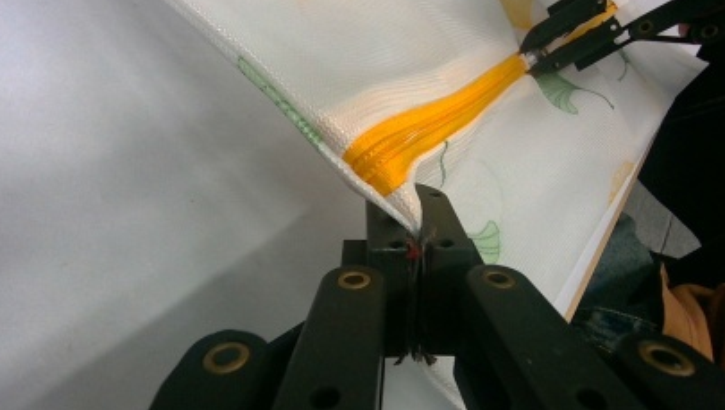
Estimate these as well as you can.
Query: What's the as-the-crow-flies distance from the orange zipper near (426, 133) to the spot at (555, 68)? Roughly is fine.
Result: About 124 mm
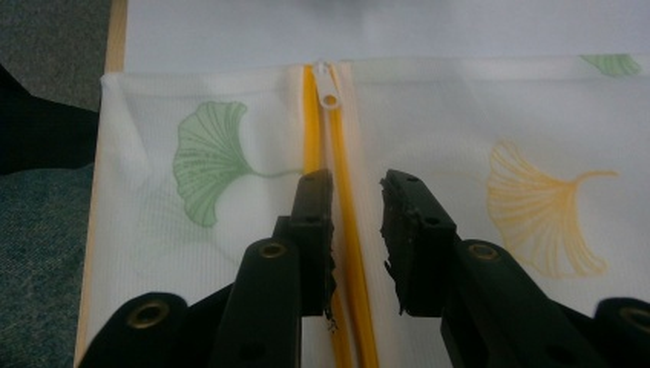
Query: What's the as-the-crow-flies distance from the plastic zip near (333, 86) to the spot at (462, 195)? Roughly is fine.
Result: About 73 mm
